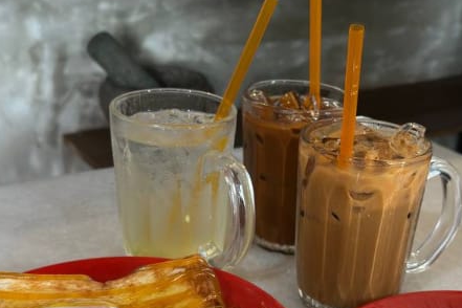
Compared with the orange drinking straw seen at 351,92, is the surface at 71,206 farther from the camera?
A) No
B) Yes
B
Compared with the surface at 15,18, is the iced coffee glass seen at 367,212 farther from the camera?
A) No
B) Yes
A
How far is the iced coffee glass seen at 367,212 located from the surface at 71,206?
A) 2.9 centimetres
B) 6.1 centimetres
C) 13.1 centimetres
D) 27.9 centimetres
D
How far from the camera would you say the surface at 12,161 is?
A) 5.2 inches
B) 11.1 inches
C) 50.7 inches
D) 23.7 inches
C
